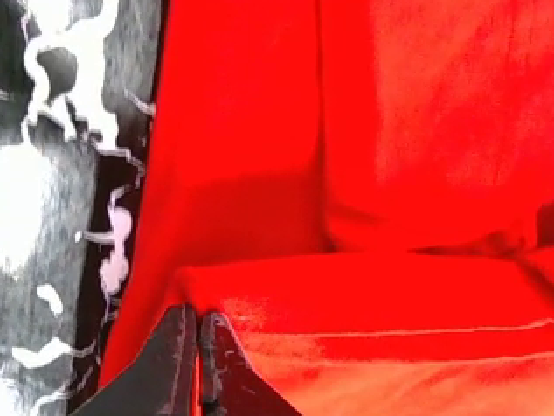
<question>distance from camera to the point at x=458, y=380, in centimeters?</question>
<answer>about 25.1 centimeters</answer>
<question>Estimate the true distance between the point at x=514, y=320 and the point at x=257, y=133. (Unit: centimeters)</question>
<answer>about 9.5 centimeters</answer>
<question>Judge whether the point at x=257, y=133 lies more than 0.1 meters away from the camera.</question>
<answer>yes</answer>
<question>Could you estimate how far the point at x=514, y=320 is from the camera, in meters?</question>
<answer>about 0.209 meters</answer>
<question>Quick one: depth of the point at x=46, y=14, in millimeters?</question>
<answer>about 153 millimeters</answer>
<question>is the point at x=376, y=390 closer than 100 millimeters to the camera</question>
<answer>no</answer>
